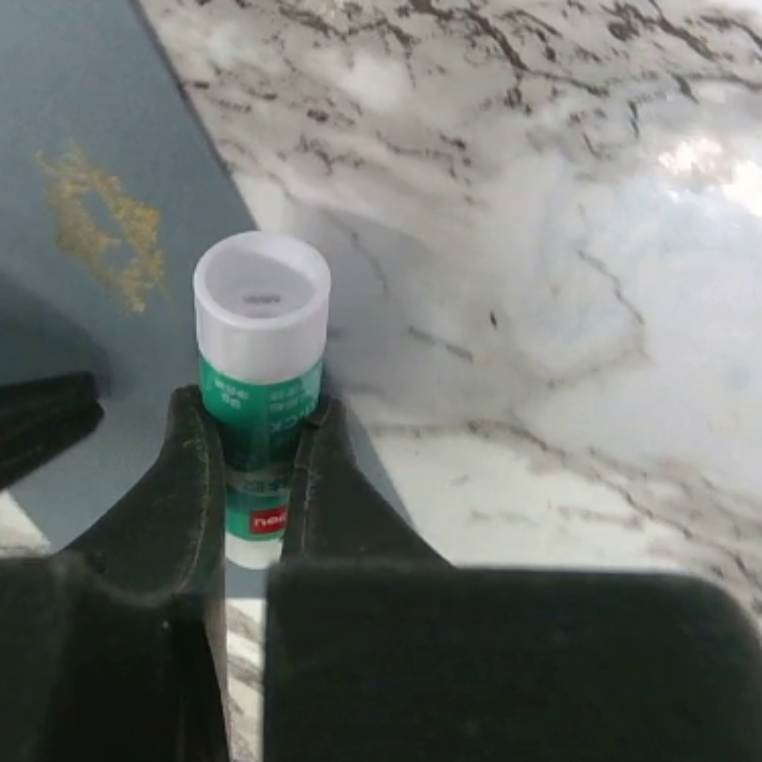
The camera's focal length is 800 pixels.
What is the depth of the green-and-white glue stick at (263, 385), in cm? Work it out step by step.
True size: about 1.8 cm
Opposite edges: (201, 385), (319, 385)
Apparent size = 319 - 201 = 118 px
Distance from the camera = focal length * true size / apparent size = 800 * 1.8 / 118 = 12.2 cm
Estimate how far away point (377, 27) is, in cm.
11.2
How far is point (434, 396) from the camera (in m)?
0.15
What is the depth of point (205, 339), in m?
0.11
